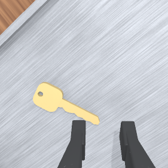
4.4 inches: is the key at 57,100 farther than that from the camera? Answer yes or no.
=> Yes
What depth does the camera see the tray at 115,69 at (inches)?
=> 6.3 inches
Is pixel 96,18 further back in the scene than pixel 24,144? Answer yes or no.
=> No
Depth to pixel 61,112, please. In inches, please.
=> 7.0 inches
